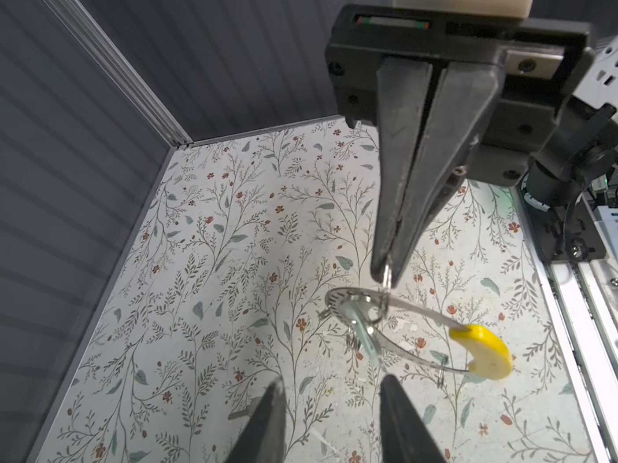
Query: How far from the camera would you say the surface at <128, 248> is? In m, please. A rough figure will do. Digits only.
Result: 0.64
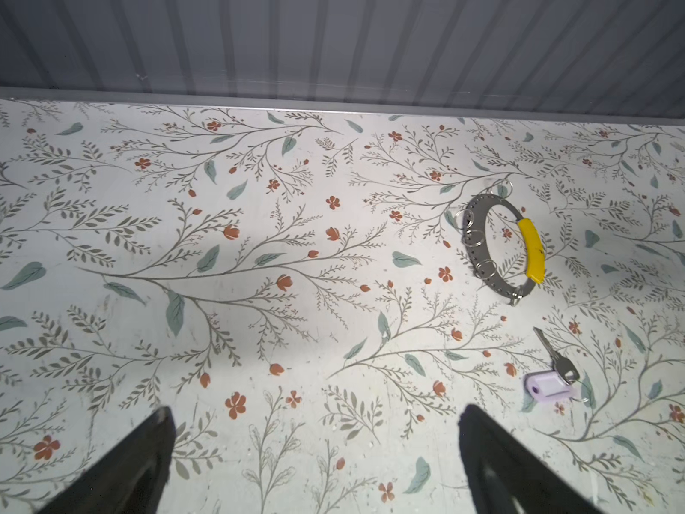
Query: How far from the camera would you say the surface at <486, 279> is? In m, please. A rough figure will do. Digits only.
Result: 0.33
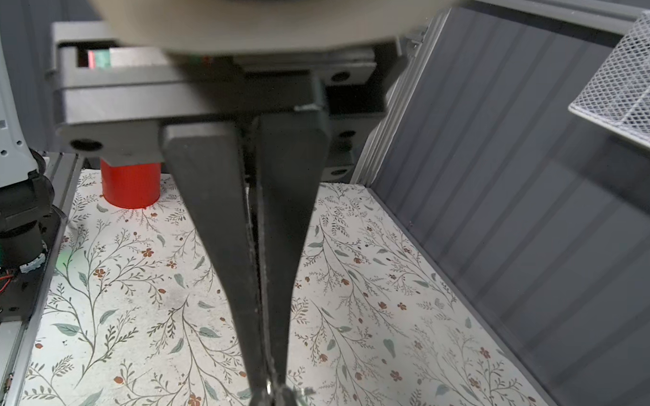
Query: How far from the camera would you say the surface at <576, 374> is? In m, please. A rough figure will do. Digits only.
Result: 0.56
